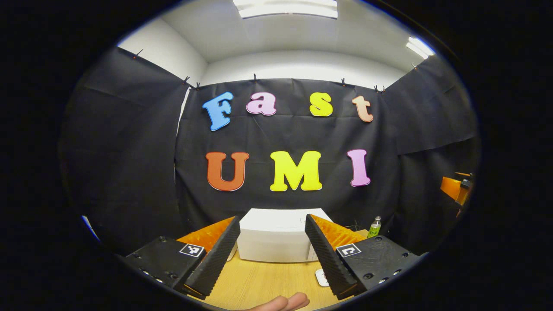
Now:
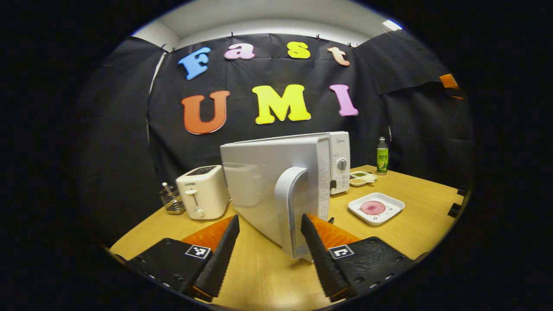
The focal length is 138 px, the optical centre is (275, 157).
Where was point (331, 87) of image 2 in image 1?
[348, 153]
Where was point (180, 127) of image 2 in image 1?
[204, 179]
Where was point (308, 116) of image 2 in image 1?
[319, 187]
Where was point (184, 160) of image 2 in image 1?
[205, 207]
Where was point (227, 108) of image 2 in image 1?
[245, 171]
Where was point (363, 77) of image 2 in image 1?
[385, 134]
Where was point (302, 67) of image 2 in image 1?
[322, 128]
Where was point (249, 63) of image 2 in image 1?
[270, 121]
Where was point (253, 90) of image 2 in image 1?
[271, 155]
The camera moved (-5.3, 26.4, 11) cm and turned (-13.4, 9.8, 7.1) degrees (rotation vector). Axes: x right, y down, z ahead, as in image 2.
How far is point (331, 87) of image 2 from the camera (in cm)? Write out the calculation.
In image 1: (348, 153)
Lens distortion: too large to triangulate
Depth by eye ≈ 79.9 cm
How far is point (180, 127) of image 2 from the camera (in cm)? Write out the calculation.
In image 1: (204, 179)
Lens distortion: too large to triangulate
Depth by eye ≈ 69.1 cm
